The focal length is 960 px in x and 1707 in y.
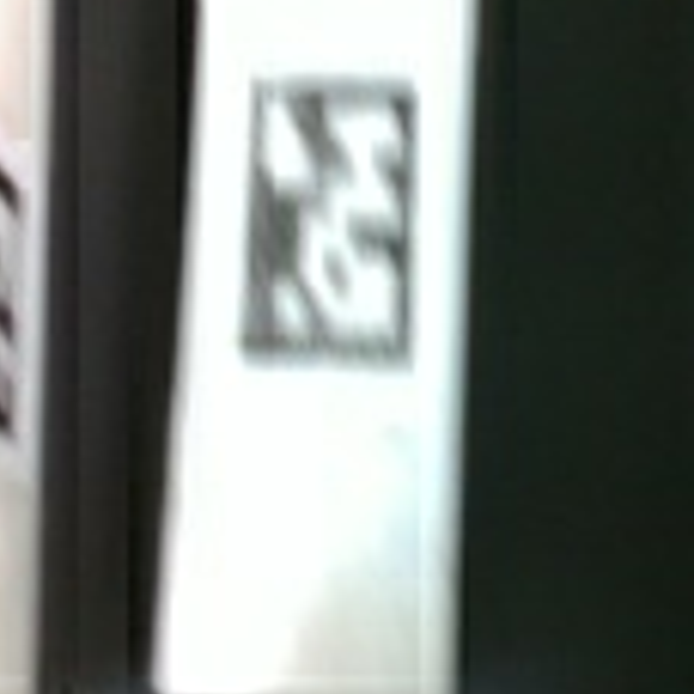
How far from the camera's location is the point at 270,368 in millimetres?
106

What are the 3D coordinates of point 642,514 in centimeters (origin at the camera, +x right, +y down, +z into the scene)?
(4.1, 1.3, 13.1)

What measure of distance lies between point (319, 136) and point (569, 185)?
0.045 metres

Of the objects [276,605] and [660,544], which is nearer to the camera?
[276,605]

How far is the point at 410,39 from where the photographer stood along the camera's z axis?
0.107 m

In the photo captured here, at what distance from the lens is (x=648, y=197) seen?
135 millimetres

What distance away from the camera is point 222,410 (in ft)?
0.348

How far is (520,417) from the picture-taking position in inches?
5.26

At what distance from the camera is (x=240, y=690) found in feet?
0.340

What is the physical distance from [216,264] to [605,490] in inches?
2.30

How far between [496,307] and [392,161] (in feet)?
0.112

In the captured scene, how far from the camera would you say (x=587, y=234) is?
0.135 m

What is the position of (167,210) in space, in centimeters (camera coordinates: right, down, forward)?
(-2.5, -1.1, 13.9)

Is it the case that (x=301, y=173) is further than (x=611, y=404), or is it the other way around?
(x=611, y=404)

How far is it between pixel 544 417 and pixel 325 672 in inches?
1.78

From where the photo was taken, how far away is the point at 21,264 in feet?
0.426

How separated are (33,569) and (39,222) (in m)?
0.026

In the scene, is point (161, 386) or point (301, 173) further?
point (161, 386)

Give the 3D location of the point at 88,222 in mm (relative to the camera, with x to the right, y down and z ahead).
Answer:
(-36, -10, 139)

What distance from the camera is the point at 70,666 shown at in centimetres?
13.4

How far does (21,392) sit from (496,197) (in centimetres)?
6.6
